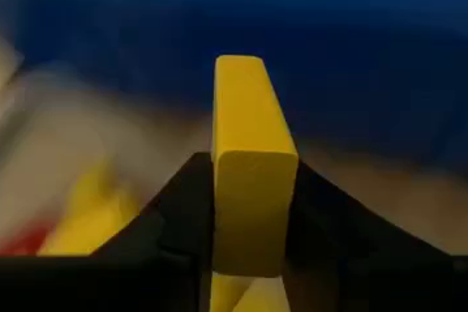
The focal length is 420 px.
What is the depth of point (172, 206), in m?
0.074
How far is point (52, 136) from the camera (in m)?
0.420
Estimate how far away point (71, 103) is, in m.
0.432
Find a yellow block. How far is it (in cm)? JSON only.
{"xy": [256, 154], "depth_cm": 7.3}
